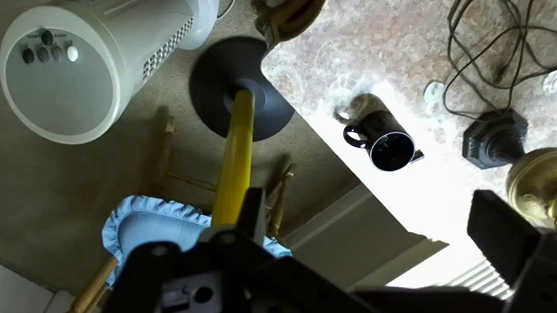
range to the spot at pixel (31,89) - 497 mm
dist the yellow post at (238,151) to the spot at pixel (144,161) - 655 mm
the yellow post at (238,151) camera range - 855 mm
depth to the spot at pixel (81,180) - 1406 mm
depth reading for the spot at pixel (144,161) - 1382 mm
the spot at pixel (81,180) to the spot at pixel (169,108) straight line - 440 mm
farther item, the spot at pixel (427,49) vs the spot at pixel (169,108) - the spot at pixel (169,108)
